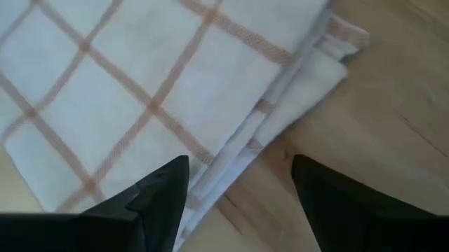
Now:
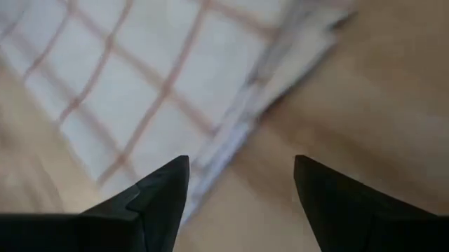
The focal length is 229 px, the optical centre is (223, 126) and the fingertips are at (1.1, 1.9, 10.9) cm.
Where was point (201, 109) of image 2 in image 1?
[196, 136]
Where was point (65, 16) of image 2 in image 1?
[26, 10]
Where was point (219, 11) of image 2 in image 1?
[224, 28]
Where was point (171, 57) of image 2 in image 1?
[162, 71]
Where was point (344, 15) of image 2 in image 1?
[355, 50]
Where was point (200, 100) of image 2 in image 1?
[197, 125]
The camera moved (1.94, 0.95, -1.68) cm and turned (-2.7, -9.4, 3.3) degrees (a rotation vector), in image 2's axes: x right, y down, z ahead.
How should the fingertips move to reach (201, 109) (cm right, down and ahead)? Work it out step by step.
In image 1: (196, 136)
Lens distortion: small
Corrected for the turn = (196, 136) rotated by (2.7, 9.4, -3.3) degrees = (234, 126)
Shift in x = 234 - 201 = 33 px
Pixels from centre = 234 - 223 = 11 px
Depth = (focal length * move right - pixels from centre * move ahead) / shift = (229 * 1.94 - 11 * (-1.68)) / 33 = (444.26 - (-18.48)) / 33 = 462.74 / 33 = 14.0 cm
Right of the camera = (x - centre x) * depth / focal length = (201 - 223) * 14.0 / 229 = -1.3 cm
Down from the camera = (y - centre y) * depth / focal length = (109 - 126) * 14.0 / 229 = -1.0 cm
Offset = (right, down, depth) - fingertips = (-1.3, -1.0, 14.0) - (1.1, 1.9, 10.9) = (-2.4, -2.9, 3.1) cm
Is that point where the fingertips would close? no
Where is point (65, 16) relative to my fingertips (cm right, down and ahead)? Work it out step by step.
In image 1: (26, 10)
Lens distortion: small
Corrected for the turn = (26, 10) rotated by (2.7, 9.4, -3.3) degrees = (75, 20)
Shift in x = 75 - 65 = 10 px
Pixels from centre = 75 - 223 = -148 px
Depth = (focal length * move right - pixels from centre * move ahead) / shift = (229 * 1.94 - (-148) * (-1.68)) / 10 = (444.26 - 248.64) / 10 = 195.62 / 10 = 19.6 cm
Right of the camera ~ -13.8 cm
Down from the camera ~ -9.5 cm
Offset = (right, down, depth) - fingertips = (-13.8, -9.5, 19.6) - (1.1, 1.9, 10.9) = (-14.9, -11.4, 8.7) cm
Is that point where the fingertips would close? no
